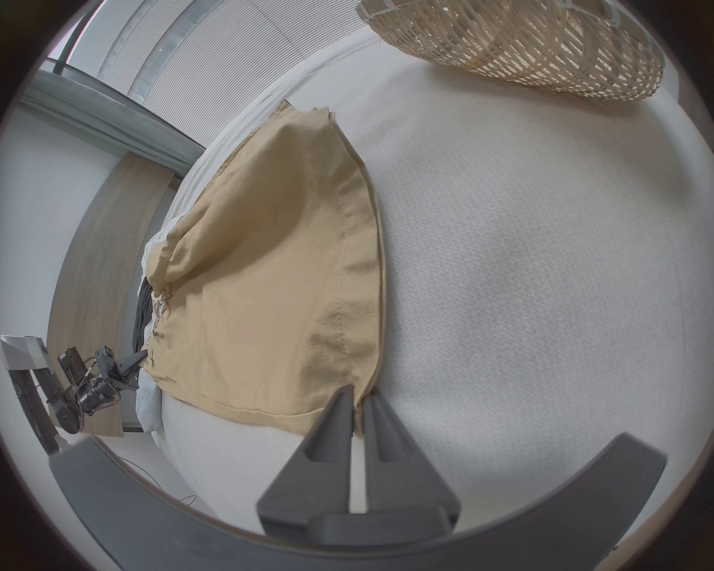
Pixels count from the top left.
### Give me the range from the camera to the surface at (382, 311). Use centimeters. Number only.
8.3

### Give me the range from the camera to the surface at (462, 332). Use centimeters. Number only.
6.9

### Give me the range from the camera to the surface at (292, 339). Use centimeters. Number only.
10.7

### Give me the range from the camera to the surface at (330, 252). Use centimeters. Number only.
10.5

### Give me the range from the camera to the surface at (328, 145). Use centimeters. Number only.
9.4

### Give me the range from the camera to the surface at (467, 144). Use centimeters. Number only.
7.9

